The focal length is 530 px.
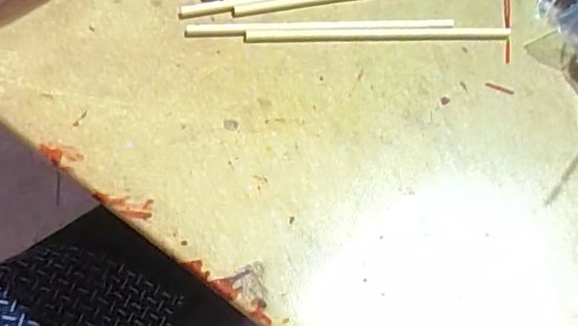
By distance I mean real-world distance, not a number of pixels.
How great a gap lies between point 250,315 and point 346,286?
4.4 centimetres

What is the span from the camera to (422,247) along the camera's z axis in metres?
0.243

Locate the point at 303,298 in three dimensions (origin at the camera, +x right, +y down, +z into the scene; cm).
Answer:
(0.6, 5.9, 22.9)

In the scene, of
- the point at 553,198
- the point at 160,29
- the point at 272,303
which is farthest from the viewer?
the point at 160,29

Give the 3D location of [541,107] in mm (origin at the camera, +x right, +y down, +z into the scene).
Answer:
(137, -30, 284)

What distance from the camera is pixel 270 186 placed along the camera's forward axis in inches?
9.98

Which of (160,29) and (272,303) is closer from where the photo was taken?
(272,303)

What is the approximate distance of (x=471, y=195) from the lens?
257 millimetres

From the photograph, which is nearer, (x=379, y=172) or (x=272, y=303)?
(x=272, y=303)

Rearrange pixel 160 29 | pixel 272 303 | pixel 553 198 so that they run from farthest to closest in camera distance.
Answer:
pixel 160 29 → pixel 553 198 → pixel 272 303

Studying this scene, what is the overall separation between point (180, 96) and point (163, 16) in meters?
0.057

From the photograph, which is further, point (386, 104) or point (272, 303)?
point (386, 104)

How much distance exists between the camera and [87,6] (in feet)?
0.979

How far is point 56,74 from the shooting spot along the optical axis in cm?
27.5

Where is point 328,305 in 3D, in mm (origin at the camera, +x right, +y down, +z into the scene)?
(17, 62, 228)

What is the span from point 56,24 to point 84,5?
0.019 meters

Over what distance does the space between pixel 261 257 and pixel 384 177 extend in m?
0.072

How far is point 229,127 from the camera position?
10.53 inches

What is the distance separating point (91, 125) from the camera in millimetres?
261

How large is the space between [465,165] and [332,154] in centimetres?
6.8

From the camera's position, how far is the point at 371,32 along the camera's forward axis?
30.0 cm

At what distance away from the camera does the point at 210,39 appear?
29.2 centimetres

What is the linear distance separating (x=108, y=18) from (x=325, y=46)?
0.123 meters
